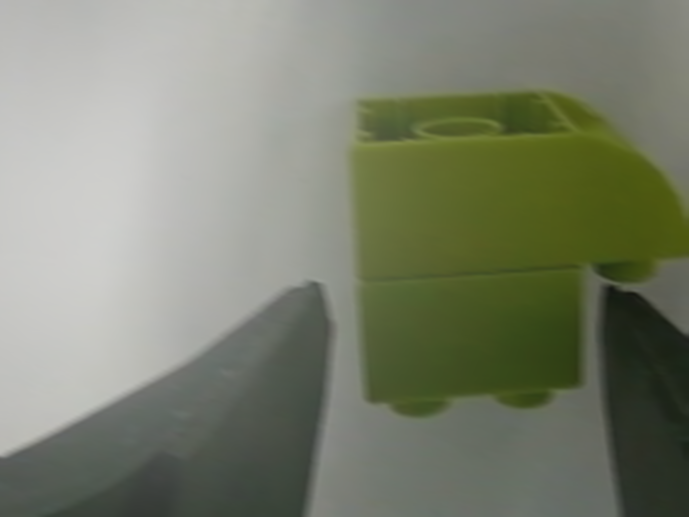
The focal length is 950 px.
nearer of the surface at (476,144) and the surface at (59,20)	the surface at (476,144)
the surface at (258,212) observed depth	16.1 cm
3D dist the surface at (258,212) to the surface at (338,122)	2.0 cm
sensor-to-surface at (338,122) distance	15.5 cm
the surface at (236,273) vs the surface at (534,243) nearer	the surface at (534,243)
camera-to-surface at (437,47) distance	15.0 cm
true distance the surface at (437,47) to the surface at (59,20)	5.8 cm
